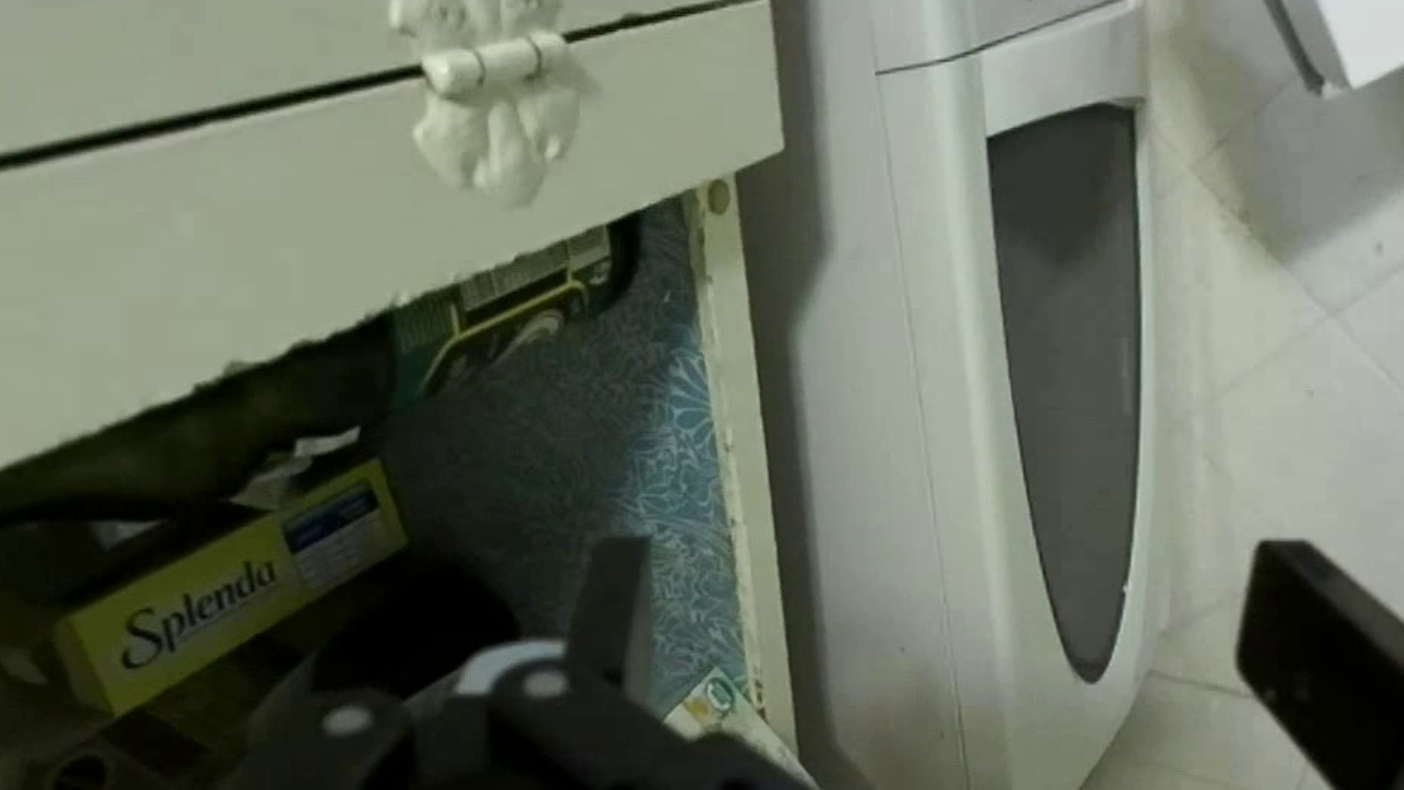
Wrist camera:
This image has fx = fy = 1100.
the yellow Splenda box width estimate: 1.8 inches
viewer distance to the yellow Splenda box: 17.2 inches
longest side of the yellow Splenda box: 5.9 inches
